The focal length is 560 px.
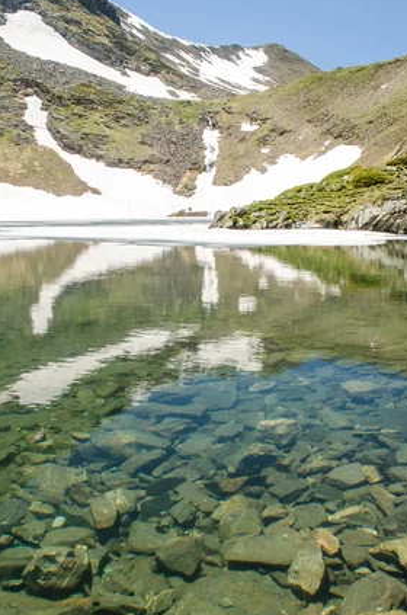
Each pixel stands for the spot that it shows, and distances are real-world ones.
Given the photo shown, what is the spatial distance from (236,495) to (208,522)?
66 centimetres

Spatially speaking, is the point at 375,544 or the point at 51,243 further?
the point at 51,243

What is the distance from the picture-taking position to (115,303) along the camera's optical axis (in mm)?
18597

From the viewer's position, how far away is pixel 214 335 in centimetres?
1415

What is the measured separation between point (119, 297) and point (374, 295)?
9077mm

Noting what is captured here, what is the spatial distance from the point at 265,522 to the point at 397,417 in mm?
3608

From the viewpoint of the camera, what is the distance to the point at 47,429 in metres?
8.18

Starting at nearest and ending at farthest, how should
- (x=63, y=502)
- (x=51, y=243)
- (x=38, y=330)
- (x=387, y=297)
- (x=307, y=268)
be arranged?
1. (x=63, y=502)
2. (x=38, y=330)
3. (x=387, y=297)
4. (x=307, y=268)
5. (x=51, y=243)

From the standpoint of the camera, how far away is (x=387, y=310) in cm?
1736

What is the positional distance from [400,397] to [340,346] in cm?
353

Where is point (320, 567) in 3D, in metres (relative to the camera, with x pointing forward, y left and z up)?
(5.02, -1.07, -2.38)

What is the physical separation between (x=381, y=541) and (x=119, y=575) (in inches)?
102

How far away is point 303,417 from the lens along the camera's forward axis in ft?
28.5

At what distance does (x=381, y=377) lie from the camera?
35.2 feet

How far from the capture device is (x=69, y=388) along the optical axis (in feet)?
32.6

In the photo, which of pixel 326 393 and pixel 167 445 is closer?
pixel 167 445

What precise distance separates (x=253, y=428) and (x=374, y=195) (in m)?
62.3

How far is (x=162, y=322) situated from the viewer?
15.8 m

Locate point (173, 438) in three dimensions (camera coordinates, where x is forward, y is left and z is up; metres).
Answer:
(7.93, 0.43, -1.88)

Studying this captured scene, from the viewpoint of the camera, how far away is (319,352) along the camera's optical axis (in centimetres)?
1247

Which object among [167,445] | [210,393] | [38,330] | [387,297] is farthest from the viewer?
[387,297]

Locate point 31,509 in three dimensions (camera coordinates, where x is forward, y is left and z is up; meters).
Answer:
(6.06, 1.91, -2.24)

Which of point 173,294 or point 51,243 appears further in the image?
point 51,243
